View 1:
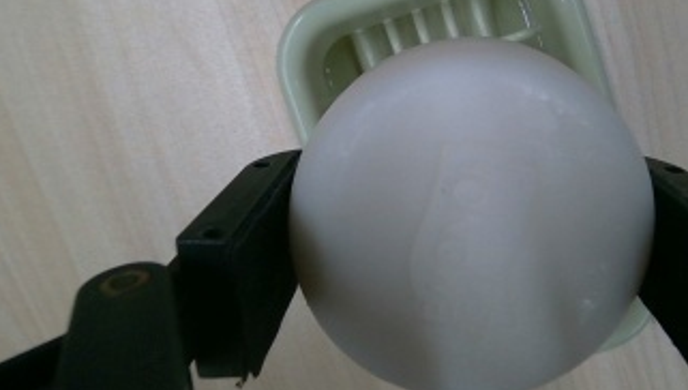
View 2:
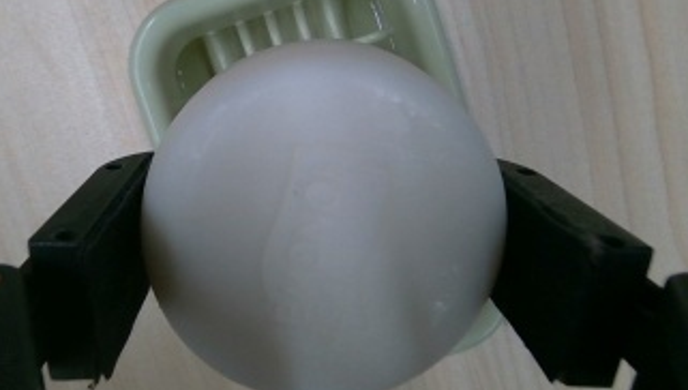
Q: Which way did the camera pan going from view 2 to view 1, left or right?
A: left
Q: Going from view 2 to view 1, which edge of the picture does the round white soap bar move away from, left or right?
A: left
